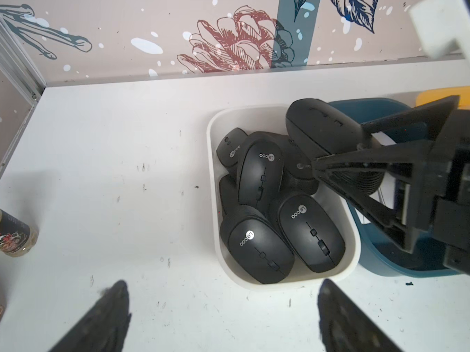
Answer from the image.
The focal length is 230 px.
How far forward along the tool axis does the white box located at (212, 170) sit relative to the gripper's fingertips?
Looks like 20.7 cm.
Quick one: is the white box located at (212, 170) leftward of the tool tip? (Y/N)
Y
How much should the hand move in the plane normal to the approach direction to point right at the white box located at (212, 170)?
Shift 1.2 cm left and 6.6 cm down.
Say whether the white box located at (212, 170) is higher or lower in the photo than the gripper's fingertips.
The white box located at (212, 170) is higher in the photo.
